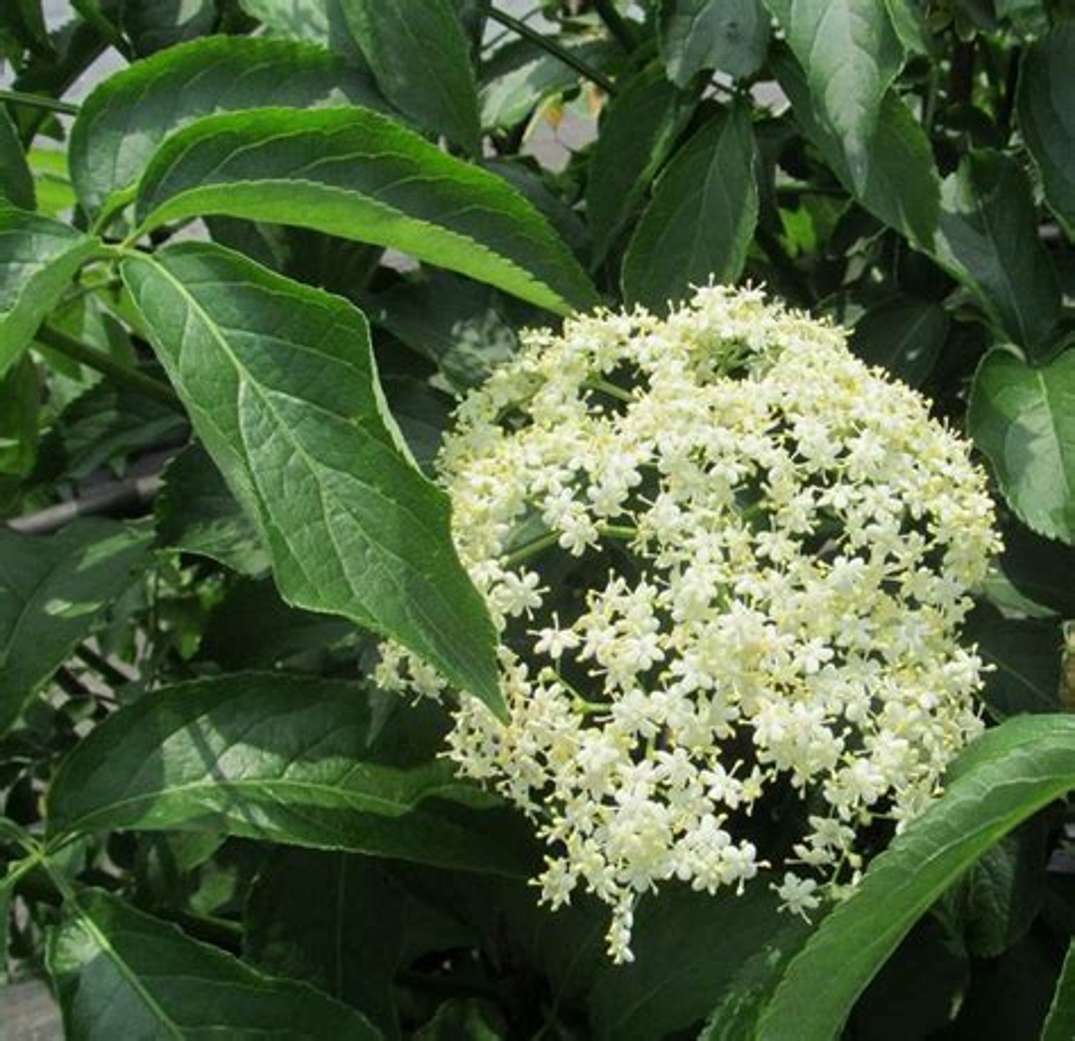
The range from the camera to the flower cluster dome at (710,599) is 71 cm.
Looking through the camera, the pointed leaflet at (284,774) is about 75 cm away.
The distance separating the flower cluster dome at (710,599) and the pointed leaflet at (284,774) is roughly 12 cm.
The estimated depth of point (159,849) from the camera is 91 cm.
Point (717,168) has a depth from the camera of 81 cm.
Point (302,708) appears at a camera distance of 76 cm.
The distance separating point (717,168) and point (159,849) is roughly 28 cm.
